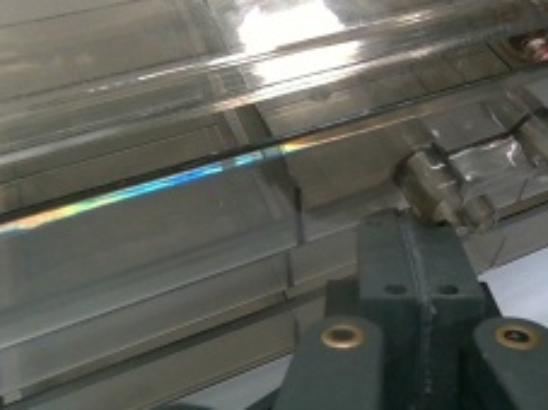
In the comparison between the spot at (240, 232) and the spot at (100, 401), the closer to the camera is the spot at (240, 232).
The distance from the camera to the spot at (95, 336) is 4.0 inches.
A straight line from the spot at (95, 336) to the spot at (100, 401) would be 1.6 inches long.
The photo places the spot at (42, 358) at a depth of 4.1 inches.
The distance between the camera and the spot at (146, 285) comes out to 3.5 inches.
The spot at (380, 191) appears at a camera distance of 3.6 inches.
